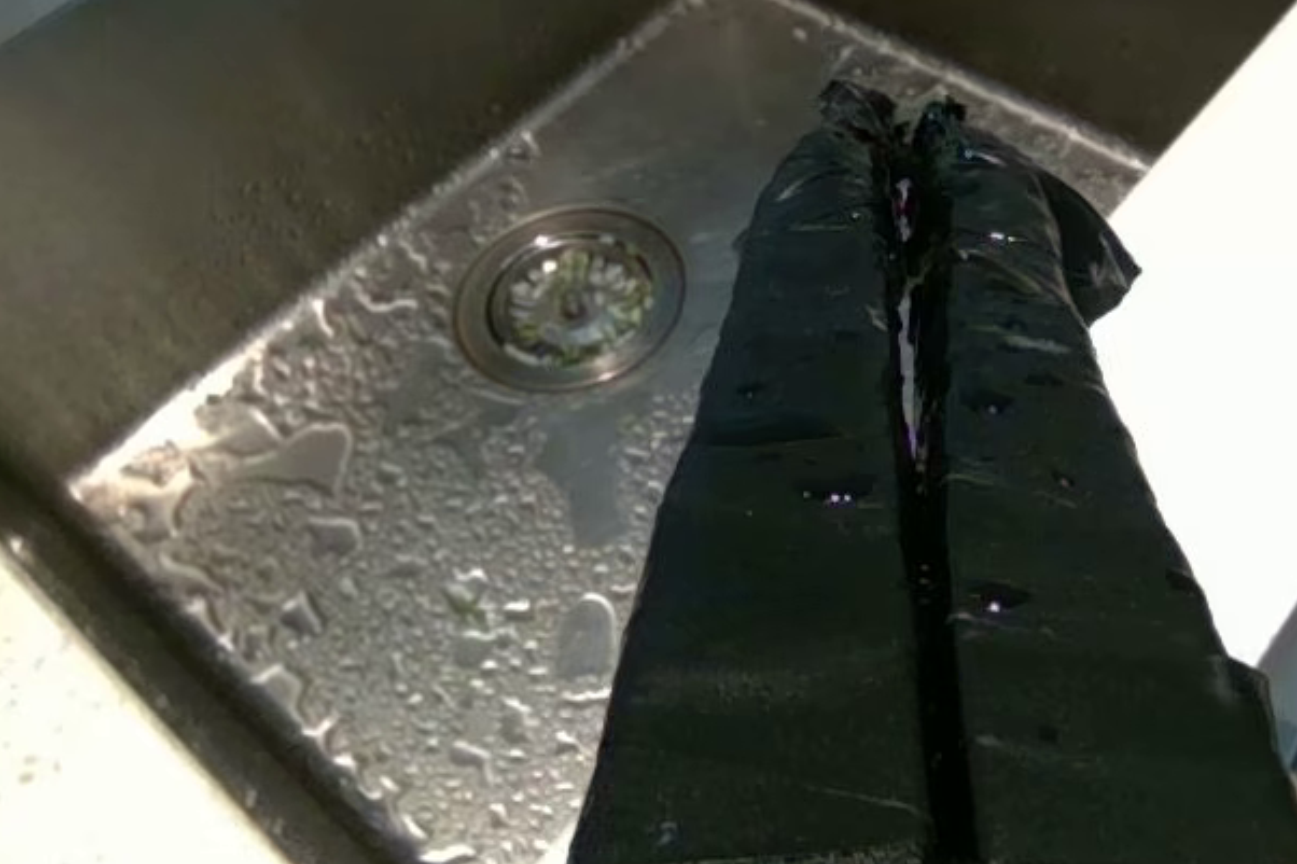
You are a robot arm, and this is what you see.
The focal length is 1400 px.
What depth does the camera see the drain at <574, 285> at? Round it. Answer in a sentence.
The estimated depth of the drain at <574, 285> from the camera is 0.72 meters.
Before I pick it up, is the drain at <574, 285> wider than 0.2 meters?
no
